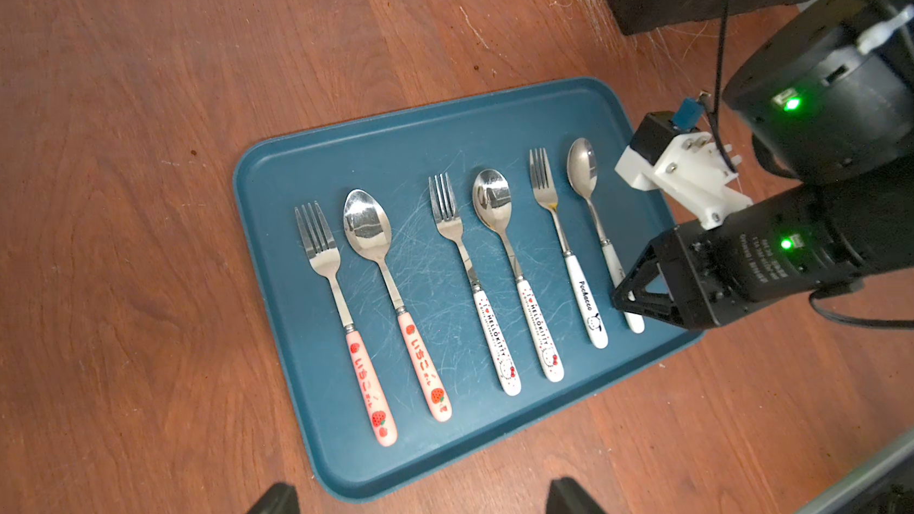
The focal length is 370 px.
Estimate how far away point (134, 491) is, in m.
0.238
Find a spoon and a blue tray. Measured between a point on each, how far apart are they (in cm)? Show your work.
Spoon: pixel (490, 185), depth ≈ 32.1 cm
Blue tray: pixel (381, 153), depth ≈ 32.2 cm
Offset across the image ≈ 9.9 cm
Depth offset = 32.2 - 32.1 = 0.1 cm
Total distance = √(offset across the image² + depth offset²) = √(9.9² + 0.1²) = 9.9 cm
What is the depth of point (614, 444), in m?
0.314
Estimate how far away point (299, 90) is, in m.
0.323
